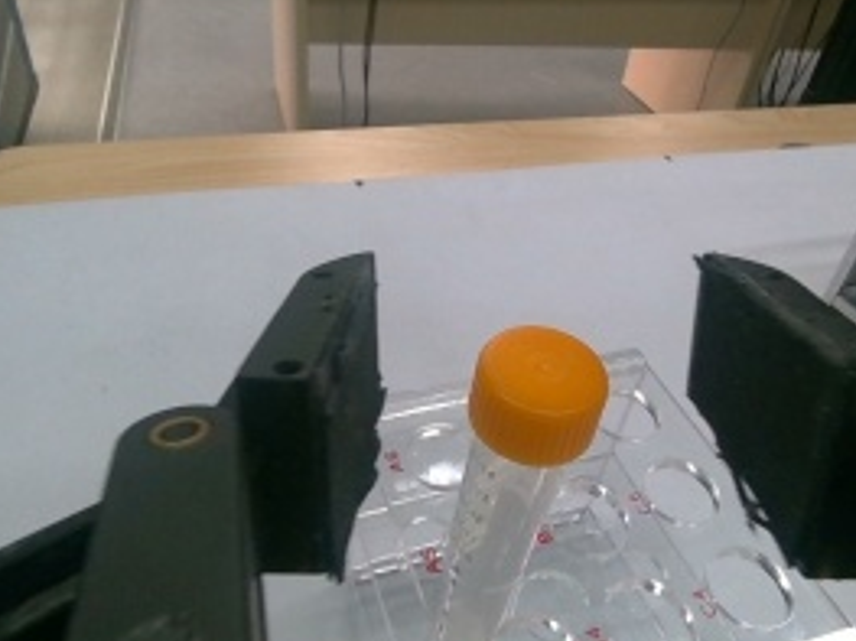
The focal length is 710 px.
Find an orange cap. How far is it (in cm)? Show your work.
Pixel: (535, 398)
Opposite edges: (472, 380), (605, 413)
Span in the image = √((605 - 472)² + (413 - 380)²) = 137 px
Real span ≈ 2.0 cm
Distance from the camera = focal length × real span / span in the image = 710 × 2.0 / 137 = 10.4 cm
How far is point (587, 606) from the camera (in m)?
0.136
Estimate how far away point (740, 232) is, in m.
0.388
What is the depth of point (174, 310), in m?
0.287
